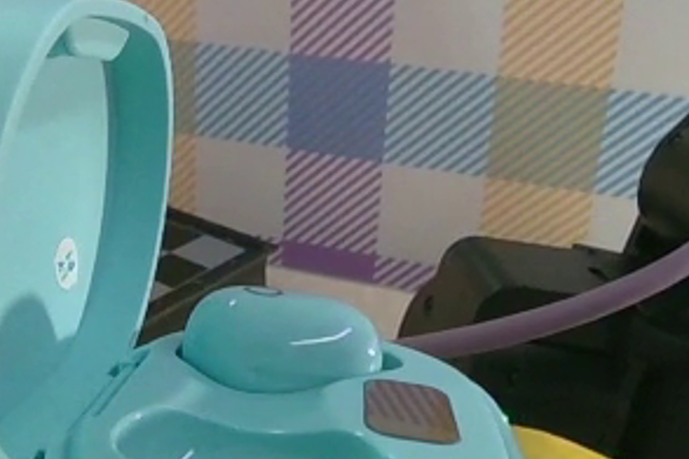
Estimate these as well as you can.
<question>If a marble started at the lid and rolled straight toward the right edge of the photo, would it cross the photo's centre line?</question>
<answer>yes</answer>
<question>If this photo were flipped horizontally, which side would the lid be on, left or right?</question>
<answer>right</answer>
<question>If the items were numbered upward starting from the bottom of the picture, which of the light blue earbud at pixel 258,338 or the lid gets the larger number?</question>
<answer>the lid</answer>
<question>With pixel rows counted downward from the top edge, which has the larger row number, the light blue earbud at pixel 258,338 or the lid?</question>
<answer>the light blue earbud</answer>
